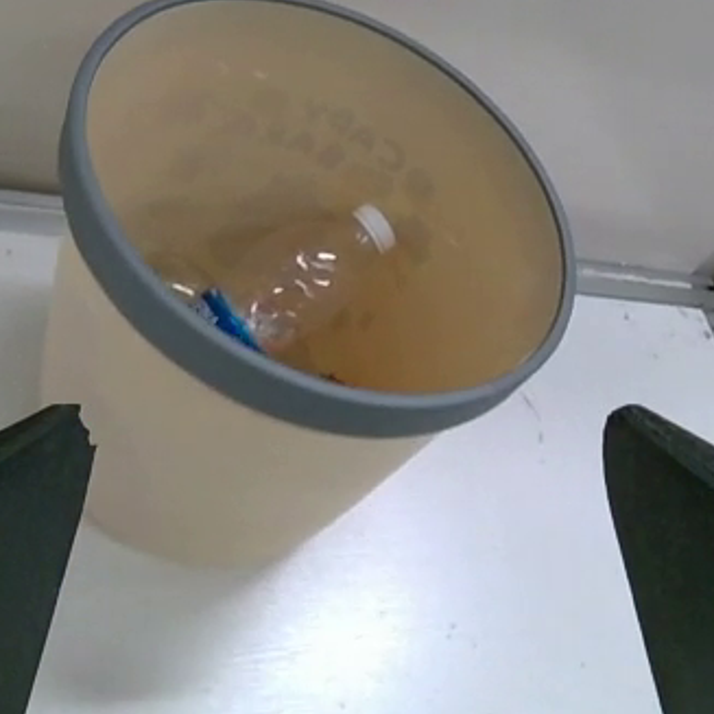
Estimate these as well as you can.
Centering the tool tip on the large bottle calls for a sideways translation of 0.036 m to the left.
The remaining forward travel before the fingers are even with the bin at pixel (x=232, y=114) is 0.313 m.
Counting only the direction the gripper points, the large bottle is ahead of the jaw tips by 0.270 m.
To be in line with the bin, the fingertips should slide 0.074 m to the left.
